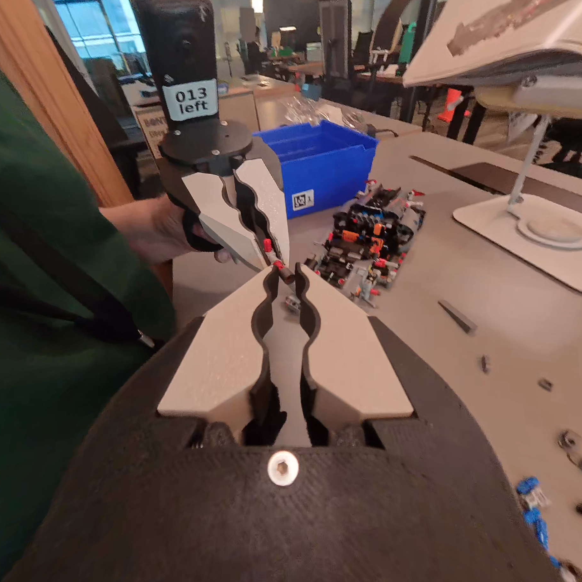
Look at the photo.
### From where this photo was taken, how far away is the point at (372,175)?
The depth is 23.2 inches.

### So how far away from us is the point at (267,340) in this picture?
11.3 inches or so.

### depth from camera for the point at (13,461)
It's about 4.8 inches away.

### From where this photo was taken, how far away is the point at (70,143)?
Somewhere near 18.6 inches.

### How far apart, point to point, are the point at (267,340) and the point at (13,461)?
About 7.8 inches, straight-line.

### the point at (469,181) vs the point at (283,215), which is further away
The farther one is the point at (469,181).

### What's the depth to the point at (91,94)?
Depth: 40.3 inches.

